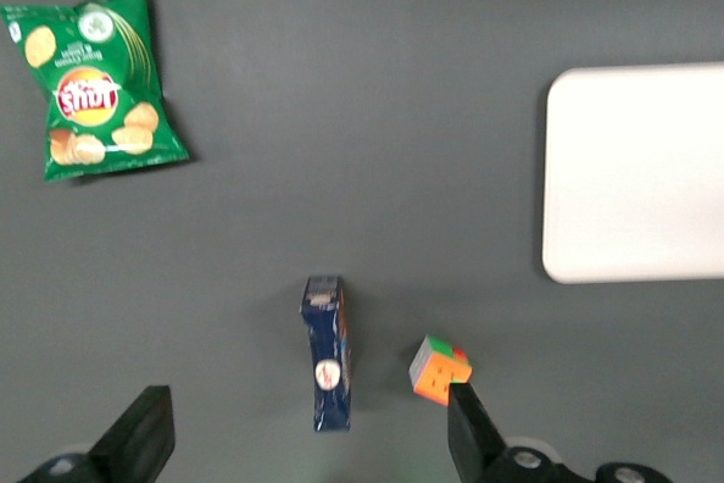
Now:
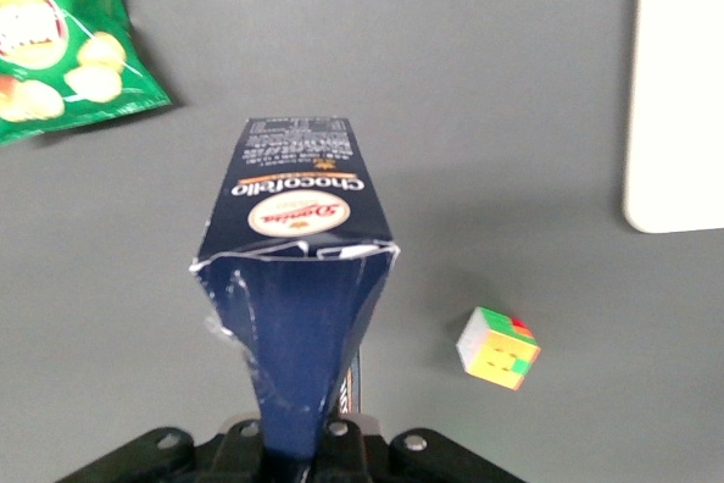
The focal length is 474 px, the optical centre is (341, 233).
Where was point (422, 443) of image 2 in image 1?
on the gripper
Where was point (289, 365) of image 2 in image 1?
moved
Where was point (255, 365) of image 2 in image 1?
moved
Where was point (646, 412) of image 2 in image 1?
out of view
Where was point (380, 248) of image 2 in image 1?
moved
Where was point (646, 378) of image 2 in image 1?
out of view
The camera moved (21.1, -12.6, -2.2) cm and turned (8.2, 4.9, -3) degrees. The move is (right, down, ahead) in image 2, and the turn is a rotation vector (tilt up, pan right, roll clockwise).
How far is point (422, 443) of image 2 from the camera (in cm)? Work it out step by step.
Match in image 1: it moves with the camera, so can't triangulate
Depth by eye ≈ 10.6 cm
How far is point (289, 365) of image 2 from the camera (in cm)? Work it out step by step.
Match in image 1: it moved, so can't triangulate
Depth by eye ≈ 9.9 cm
